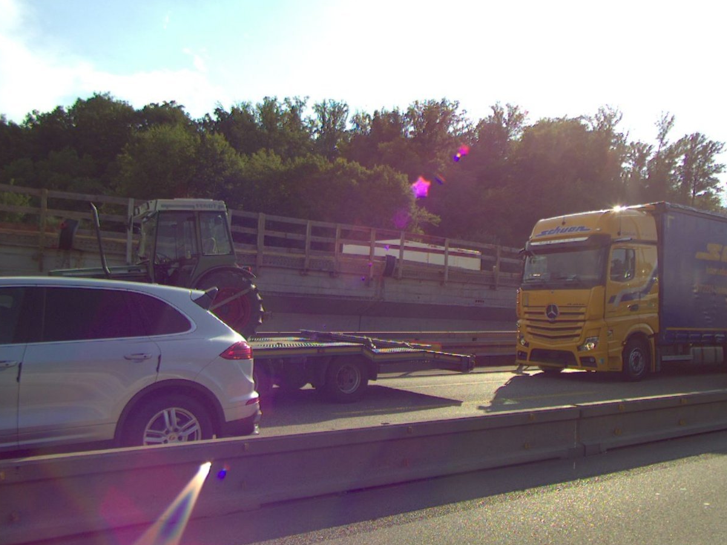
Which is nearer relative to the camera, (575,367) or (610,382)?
(610,382)

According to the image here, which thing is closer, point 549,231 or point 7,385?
point 7,385

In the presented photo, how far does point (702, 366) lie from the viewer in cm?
1633

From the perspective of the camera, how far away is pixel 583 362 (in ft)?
43.6

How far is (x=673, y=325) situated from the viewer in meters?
14.8

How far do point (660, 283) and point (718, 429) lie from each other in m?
7.55

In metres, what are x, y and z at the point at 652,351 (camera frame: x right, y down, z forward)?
(6.87, 1.81, 14.45)

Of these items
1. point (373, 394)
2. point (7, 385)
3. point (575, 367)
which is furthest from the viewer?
point (575, 367)

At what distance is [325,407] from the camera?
8.43 meters

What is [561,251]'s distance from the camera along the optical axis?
15432 millimetres

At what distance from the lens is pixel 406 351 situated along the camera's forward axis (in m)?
10.1

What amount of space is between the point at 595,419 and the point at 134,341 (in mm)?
4895

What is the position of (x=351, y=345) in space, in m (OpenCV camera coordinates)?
(-0.19, 1.12, 9.43)

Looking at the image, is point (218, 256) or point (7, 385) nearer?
point (7, 385)

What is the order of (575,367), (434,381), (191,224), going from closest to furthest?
(191,224)
(434,381)
(575,367)

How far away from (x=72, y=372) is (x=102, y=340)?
33cm

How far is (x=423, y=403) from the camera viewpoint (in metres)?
9.03

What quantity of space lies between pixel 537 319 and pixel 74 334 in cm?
1151

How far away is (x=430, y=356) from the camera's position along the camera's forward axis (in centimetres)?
1044

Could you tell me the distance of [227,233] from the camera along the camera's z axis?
913 centimetres

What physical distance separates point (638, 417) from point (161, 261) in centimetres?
663

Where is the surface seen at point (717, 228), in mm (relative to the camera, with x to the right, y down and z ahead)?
(9158, -1069, 16037)

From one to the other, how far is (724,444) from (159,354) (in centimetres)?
614
